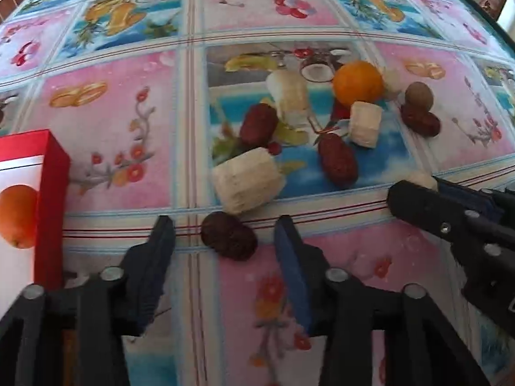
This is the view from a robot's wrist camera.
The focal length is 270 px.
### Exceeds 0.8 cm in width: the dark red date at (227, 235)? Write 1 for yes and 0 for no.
1

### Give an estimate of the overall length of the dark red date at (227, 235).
2.7 cm

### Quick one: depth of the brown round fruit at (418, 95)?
14.7 cm

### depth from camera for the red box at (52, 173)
12.9 cm

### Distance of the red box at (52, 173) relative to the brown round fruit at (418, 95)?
23.2 cm

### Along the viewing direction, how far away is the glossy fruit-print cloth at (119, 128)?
16.7 cm

